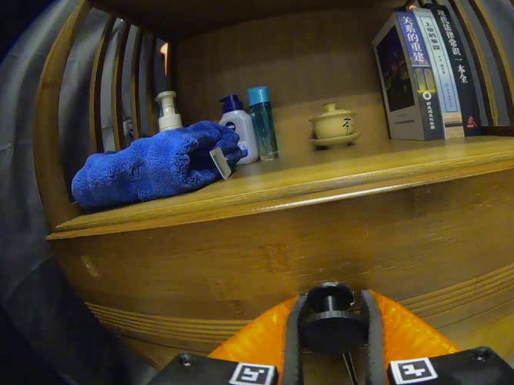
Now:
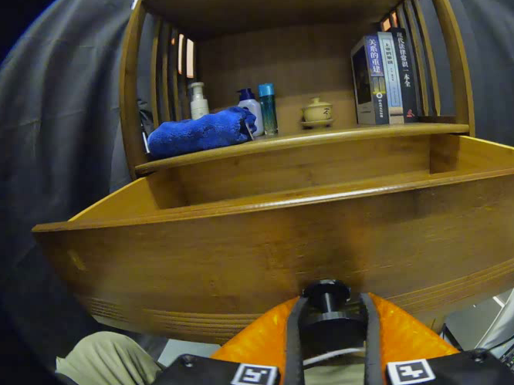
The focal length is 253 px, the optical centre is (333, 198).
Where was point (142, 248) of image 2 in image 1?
moved
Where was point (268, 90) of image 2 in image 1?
[260, 96]
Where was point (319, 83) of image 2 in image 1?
[334, 85]
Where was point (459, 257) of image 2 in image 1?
moved
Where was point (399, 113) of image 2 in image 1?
[457, 123]
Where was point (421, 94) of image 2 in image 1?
[486, 94]
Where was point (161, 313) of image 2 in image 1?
moved
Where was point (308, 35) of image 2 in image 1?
[314, 24]
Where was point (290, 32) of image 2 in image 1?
[290, 22]
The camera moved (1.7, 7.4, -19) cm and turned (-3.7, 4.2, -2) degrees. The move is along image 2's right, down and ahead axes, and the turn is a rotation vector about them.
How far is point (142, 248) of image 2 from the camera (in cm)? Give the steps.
In image 1: it moved, so can't triangulate
Depth ≈ 12.1 cm
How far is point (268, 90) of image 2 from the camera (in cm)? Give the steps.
In image 1: (260, 96)
Lens distortion: too large to triangulate
Depth ≈ 54.3 cm
